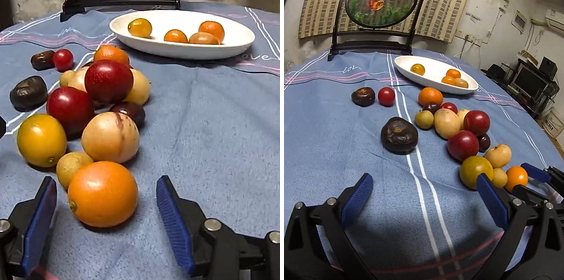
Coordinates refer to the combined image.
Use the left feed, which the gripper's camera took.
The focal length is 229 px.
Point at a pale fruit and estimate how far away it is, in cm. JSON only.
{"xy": [111, 137], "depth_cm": 14.2}
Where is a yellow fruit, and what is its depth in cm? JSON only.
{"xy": [42, 141], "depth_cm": 15.4}
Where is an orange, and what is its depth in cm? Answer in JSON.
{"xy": [103, 195], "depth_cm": 11.0}
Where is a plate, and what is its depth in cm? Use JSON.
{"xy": [185, 52], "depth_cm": 27.4}
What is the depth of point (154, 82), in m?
0.26
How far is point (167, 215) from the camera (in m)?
0.10
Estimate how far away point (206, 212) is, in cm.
12.3
